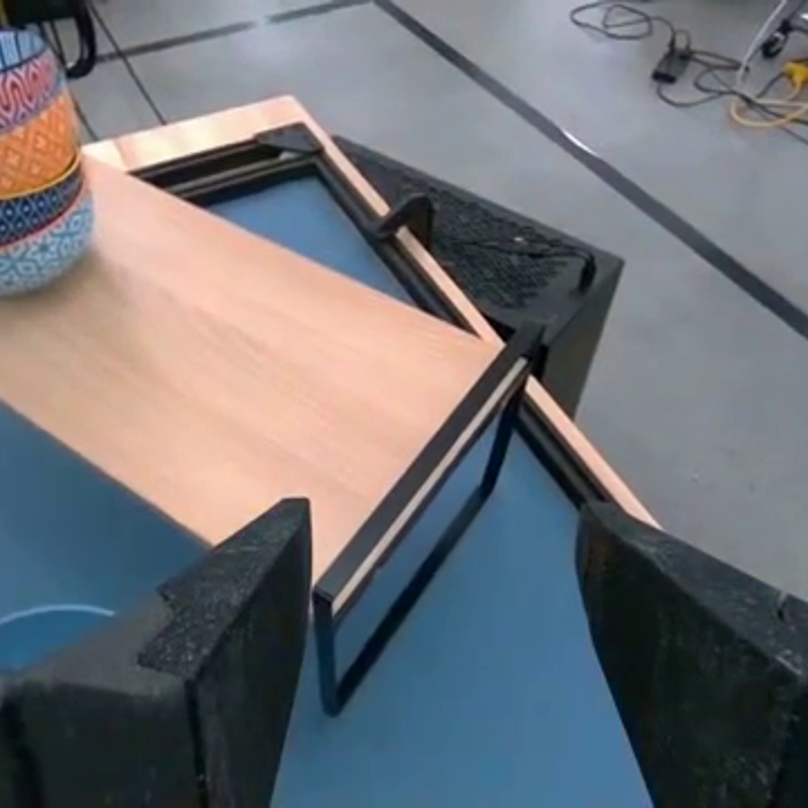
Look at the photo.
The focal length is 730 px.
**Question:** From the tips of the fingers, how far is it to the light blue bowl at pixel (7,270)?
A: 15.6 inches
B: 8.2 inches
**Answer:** A

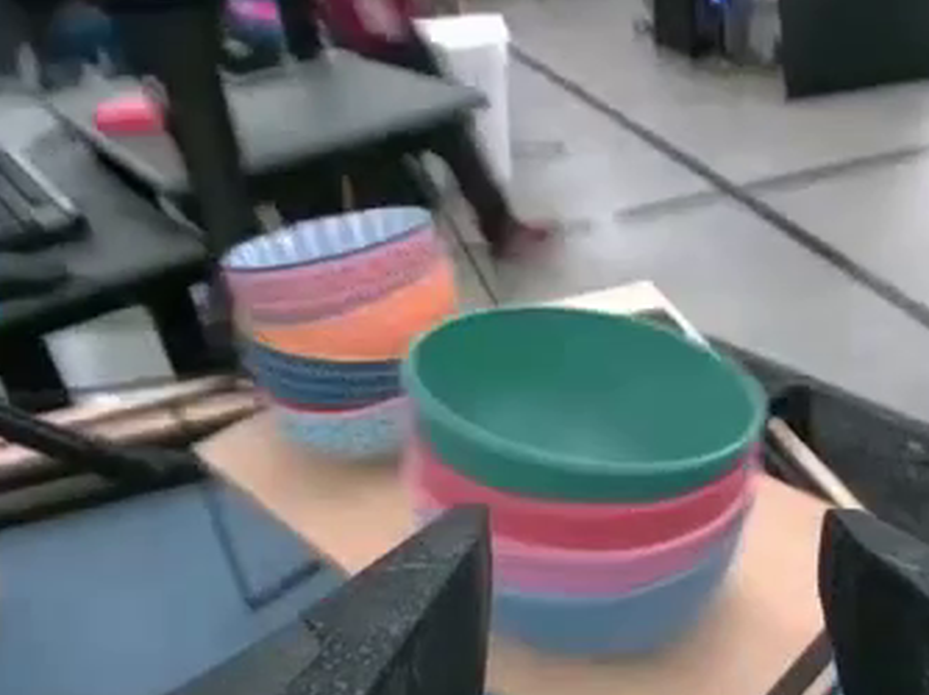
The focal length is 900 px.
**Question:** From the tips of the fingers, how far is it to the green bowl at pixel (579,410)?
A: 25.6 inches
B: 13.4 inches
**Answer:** B

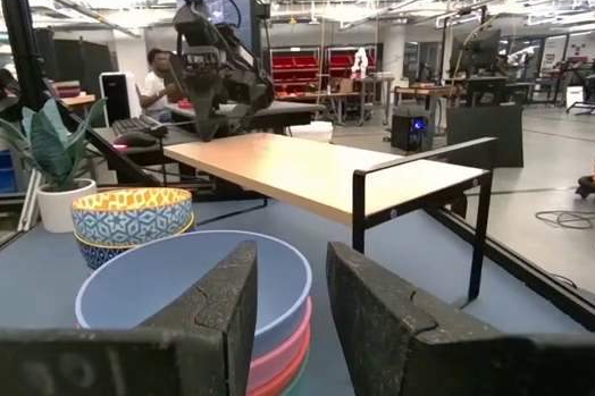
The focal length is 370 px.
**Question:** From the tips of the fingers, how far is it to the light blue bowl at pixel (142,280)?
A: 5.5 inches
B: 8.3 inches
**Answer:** B

